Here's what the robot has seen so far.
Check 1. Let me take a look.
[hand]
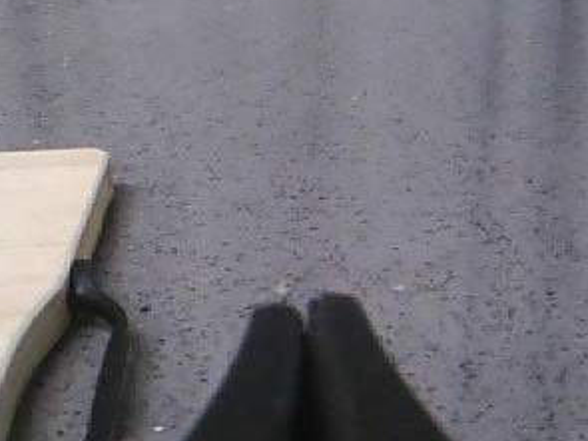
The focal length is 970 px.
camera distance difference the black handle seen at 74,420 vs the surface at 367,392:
17.7 cm.
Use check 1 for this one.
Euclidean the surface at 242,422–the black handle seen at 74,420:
19.2 cm.
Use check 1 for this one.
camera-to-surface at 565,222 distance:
35.2 cm.
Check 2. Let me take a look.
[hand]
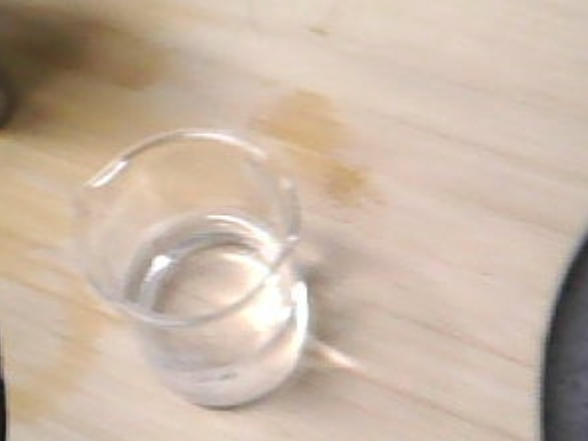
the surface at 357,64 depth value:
30.9 cm.
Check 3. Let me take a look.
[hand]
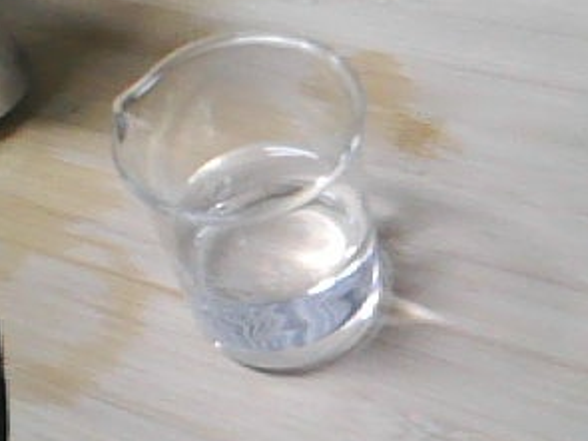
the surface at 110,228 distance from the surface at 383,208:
6.9 cm.
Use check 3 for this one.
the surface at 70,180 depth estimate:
26.2 cm.
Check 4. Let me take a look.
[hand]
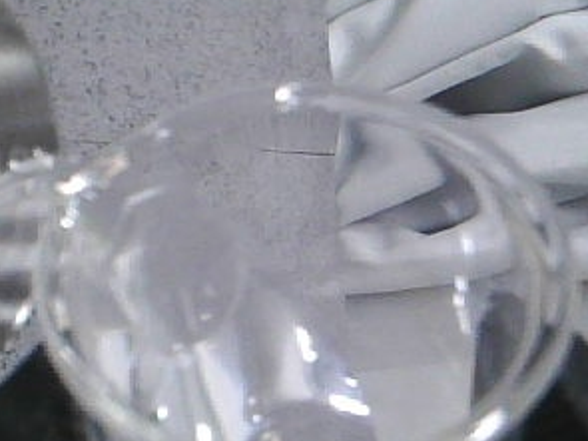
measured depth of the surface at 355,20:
59.8 cm.
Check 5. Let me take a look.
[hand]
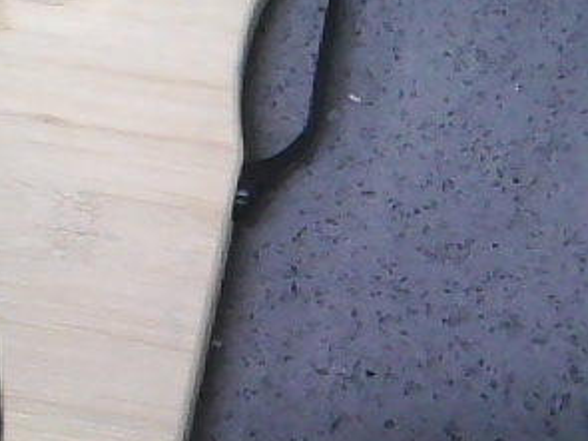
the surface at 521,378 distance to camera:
28.6 cm.
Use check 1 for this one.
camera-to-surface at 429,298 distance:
31.3 cm.
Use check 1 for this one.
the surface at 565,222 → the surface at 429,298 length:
7.1 cm.
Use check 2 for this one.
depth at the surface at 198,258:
27.7 cm.
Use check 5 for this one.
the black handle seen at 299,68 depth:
31.9 cm.
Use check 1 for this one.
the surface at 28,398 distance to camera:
28.0 cm.
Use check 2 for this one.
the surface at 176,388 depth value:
26.1 cm.
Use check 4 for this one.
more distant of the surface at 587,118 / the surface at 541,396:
The surface at 587,118.
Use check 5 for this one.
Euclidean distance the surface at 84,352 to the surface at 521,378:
12.2 cm.
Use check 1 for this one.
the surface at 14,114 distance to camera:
47.3 cm.
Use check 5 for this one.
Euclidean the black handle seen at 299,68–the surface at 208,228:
7.0 cm.
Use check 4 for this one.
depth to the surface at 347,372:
13.9 cm.
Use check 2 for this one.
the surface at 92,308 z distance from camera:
27.3 cm.
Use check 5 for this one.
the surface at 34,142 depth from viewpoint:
28.9 cm.
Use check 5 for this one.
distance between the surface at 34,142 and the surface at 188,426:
9.4 cm.
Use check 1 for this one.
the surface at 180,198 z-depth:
38.3 cm.
